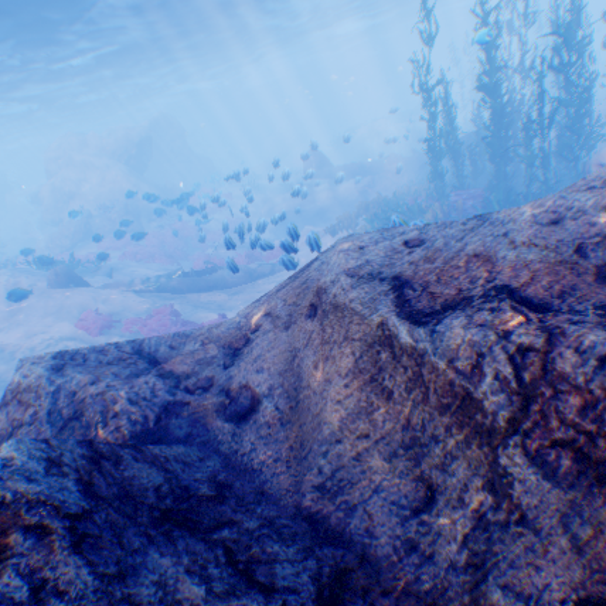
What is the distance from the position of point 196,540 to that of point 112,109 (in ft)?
192

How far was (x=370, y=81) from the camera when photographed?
226ft

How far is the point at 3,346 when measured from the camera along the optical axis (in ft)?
50.2

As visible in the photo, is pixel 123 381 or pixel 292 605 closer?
pixel 292 605

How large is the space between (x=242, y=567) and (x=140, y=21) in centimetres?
2795

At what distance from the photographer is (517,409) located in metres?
3.17

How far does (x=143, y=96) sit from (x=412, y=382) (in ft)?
180

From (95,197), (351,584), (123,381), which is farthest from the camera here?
(95,197)

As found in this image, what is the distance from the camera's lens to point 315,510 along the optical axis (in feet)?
11.6

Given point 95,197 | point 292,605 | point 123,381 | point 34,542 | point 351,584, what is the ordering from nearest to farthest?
point 34,542, point 292,605, point 351,584, point 123,381, point 95,197

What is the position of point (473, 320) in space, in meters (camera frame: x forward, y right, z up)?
(3.56, 1.24, -0.13)

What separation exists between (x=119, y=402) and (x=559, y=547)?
3711 millimetres

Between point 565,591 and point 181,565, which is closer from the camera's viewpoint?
point 565,591

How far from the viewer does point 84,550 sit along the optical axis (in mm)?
2585

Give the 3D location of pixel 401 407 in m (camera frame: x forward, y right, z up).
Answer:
(3.73, 0.75, -0.83)

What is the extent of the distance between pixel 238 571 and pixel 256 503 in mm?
678

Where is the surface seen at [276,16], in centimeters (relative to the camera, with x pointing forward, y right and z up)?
(3244, -208, 2051)

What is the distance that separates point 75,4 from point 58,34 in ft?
12.1

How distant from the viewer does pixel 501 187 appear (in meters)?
16.8

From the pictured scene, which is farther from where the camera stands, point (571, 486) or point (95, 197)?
point (95, 197)

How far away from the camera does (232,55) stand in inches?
1659

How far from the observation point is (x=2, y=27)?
1808 centimetres

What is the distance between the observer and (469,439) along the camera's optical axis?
327cm
